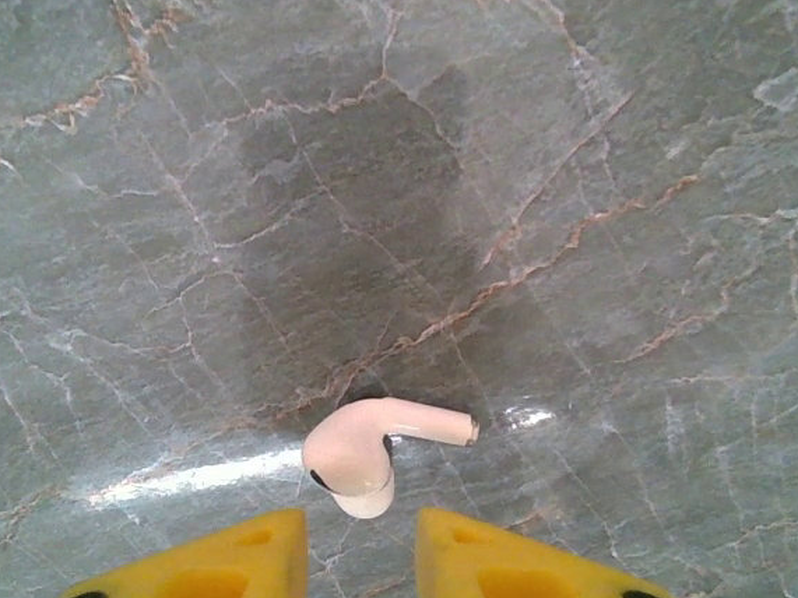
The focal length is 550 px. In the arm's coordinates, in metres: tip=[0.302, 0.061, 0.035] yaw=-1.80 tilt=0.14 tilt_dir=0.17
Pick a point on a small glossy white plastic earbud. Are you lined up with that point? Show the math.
Small glossy white plastic earbud: pixel (355, 453)
Going straight down, the gripper lands at: (365, 501)
Offset right in the picture: about -0.002 m
Offset up in the picture: about 0.009 m
Picture right, in the arm's axes = (cos(yaw), sin(yaw)) = (cos(-1.80), sin(-1.80)) = (-0.227, -0.974)
Picture up, in the arm's axes = (-sin(yaw), cos(yaw)) = (0.974, -0.227)
Move = offset right * picture right + offset up * picture up = -0.002 * (-0.227, -0.974) + 0.009 * (0.974, -0.227) = (0.009, 0.000) m
Target = tip + move = (0.302, 0.061) + (0.009, 0.000) = (0.311, 0.061) m
Distance to move = sqrt(0.009^2 + 0.000^2) = 0.009 m
Lined up (within 0.02 m)? 0.009 < 0.02, so yes
